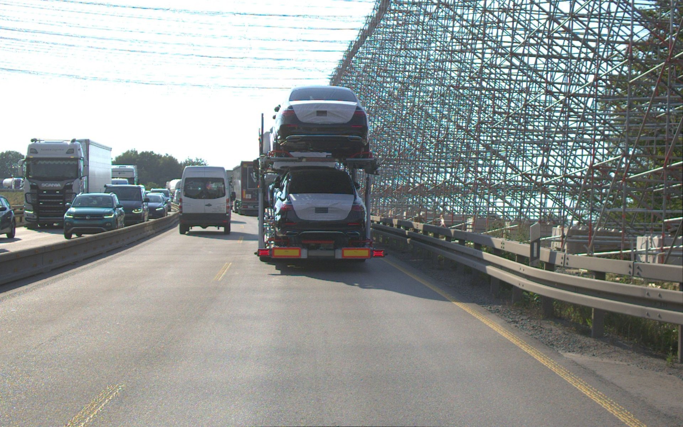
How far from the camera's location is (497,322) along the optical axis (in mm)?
15071

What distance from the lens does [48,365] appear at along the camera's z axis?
10744mm

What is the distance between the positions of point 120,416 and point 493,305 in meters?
10.2

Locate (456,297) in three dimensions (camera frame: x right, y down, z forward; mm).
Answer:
(1793, 1342, 18630)

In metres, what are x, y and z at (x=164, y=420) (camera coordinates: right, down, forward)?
(-1.18, 1.42, 8.23)

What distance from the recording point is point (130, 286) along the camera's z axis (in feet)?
64.6

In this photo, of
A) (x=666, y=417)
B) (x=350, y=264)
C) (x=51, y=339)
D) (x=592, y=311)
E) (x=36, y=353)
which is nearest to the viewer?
(x=666, y=417)

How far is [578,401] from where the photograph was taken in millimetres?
9231

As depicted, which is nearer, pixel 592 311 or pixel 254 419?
pixel 254 419

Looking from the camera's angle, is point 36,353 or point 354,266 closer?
point 36,353

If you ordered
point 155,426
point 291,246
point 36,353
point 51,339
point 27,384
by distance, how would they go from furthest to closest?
point 291,246
point 51,339
point 36,353
point 27,384
point 155,426

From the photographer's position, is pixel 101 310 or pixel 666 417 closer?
pixel 666 417

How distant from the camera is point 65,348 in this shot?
39.3ft

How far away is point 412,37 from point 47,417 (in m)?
65.1

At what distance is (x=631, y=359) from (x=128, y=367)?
4782mm

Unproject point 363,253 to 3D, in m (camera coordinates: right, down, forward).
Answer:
(0.48, 0.86, 23.82)

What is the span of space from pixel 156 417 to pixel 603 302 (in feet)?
20.0

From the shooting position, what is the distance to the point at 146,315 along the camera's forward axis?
15.3 meters

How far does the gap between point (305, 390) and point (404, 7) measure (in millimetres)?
69240

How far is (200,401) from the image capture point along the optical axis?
9.09 metres

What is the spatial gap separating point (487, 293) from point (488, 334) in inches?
234

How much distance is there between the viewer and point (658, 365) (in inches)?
449

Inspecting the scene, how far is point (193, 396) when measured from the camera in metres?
9.41
